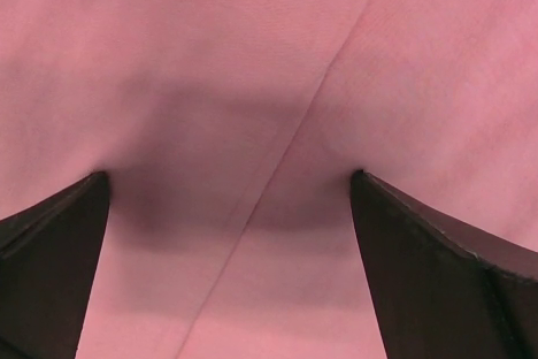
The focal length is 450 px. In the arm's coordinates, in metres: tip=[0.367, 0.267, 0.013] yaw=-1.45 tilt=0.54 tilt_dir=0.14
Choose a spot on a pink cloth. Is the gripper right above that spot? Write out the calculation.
Pink cloth: at (229, 28)
Where the gripper would land: (228, 183)
Error right in the picture: about 0.000 m
Error up in the picture: about 0.051 m
Picture right, in the arm's axes = (cos(yaw), sin(yaw)) = (cos(-1.45), sin(-1.45)) = (0.121, -0.993)
Picture up, in the arm's axes = (-sin(yaw), cos(yaw)) = (0.993, 0.121)
Move = error right * picture right + error up * picture up = 0.000 * (0.121, -0.993) + 0.051 * (0.993, 0.121) = (0.051, 0.006) m
Target = tip + move = (0.367, 0.267) + (0.051, 0.006) = (0.418, 0.273) m
Length of the move = sqrt(0.051^2 + 0.006^2) = 0.051 m
Lined up (within 0.02 m)? 0.051 >= 0.02, so no
